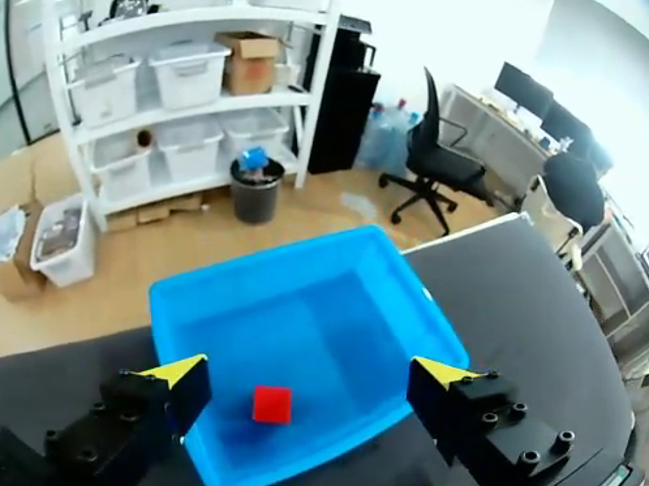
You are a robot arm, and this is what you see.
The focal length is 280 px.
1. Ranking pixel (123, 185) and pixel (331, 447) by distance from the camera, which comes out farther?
Pixel (123, 185)
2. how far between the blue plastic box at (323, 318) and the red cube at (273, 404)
0.4 feet
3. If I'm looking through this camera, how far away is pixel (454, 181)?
4.0 feet
